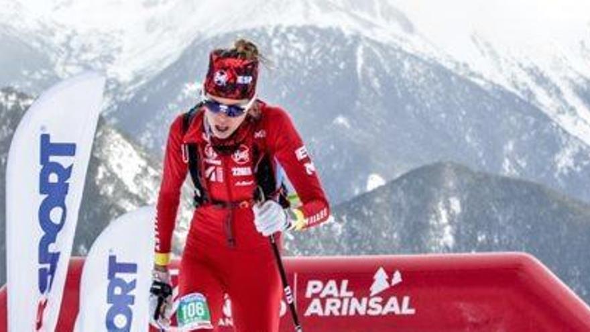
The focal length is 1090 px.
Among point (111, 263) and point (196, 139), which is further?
point (111, 263)

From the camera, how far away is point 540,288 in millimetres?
15031

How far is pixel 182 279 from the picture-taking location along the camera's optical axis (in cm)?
953

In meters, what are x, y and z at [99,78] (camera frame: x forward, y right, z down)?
(11.74, -2.11, -0.95)

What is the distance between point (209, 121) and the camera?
30.1 ft

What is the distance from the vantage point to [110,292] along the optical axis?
13.5m

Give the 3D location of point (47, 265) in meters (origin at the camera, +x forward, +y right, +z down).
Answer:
(11.59, -2.63, 1.06)

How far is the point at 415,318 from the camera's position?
1530 centimetres

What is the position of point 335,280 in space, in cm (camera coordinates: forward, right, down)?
(1527, 57, 160)

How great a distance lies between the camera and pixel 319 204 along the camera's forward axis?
9344 millimetres

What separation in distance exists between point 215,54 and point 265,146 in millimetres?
914

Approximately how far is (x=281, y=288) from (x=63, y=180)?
3.04 m

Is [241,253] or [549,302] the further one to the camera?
[549,302]

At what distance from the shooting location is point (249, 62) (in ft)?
29.9

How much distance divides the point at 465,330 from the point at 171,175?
702cm

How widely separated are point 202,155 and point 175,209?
617 mm

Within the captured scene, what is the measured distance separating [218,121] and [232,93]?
0.27m

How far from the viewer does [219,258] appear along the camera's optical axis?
955 centimetres

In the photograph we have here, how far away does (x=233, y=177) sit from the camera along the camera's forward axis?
30.9ft

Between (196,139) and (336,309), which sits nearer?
(196,139)

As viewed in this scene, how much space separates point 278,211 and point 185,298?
116cm
